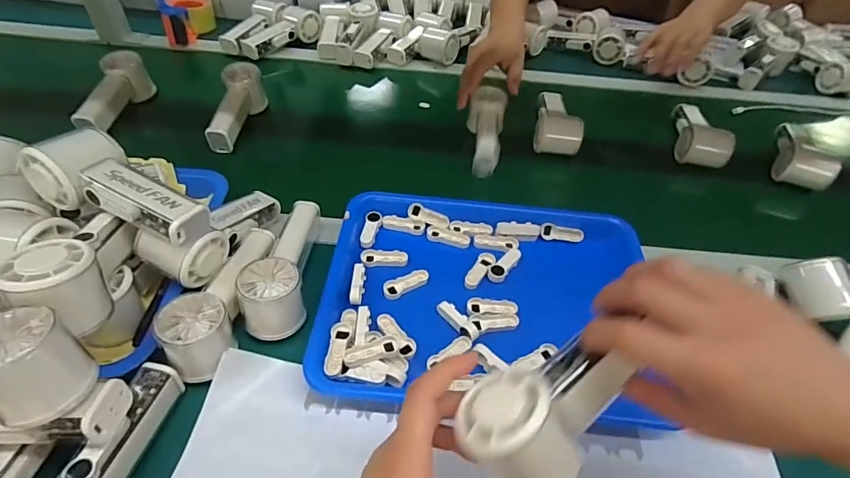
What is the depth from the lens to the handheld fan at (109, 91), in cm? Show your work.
Edges: (70, 119), (144, 64)
Physical span across the line of sight ≈ 13.3 cm
Apparent span = sqrt((144 - 70)^2 + (119 - 64)^2) = 92 px
Focal length ≈ 440 px
Distance from the camera = focal length * physical span / apparent span = 440 * 13.3 / 92 = 63.6 cm
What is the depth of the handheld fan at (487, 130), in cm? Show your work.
Edges: (491, 85), (478, 177)
Physical span across the line of sight ≈ 13.5 cm
Apparent span = sqrt((491 - 478)^2 + (177 - 85)^2) = 93 px
Distance from the camera = focal length * physical span / apparent span = 440 * 13.5 / 93 = 63.9 cm
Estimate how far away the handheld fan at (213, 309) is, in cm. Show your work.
Edges: (272, 233), (181, 378)
Physical span across the line of sight ≈ 16.0 cm
Apparent span = sqrt((272 - 181)^2 + (378 - 233)^2) = 171 px
Distance from the camera = focal length * physical span / apparent span = 440 * 16.0 / 171 = 41.2 cm
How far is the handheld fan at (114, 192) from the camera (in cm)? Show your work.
Edges: (18, 153), (208, 211)
Physical span across the line of sight ≈ 17.1 cm
Apparent span = sqrt((208 - 18)^2 + (211 - 153)^2) = 199 px
Distance from the camera = focal length * physical span / apparent span = 440 * 17.1 / 199 = 37.8 cm
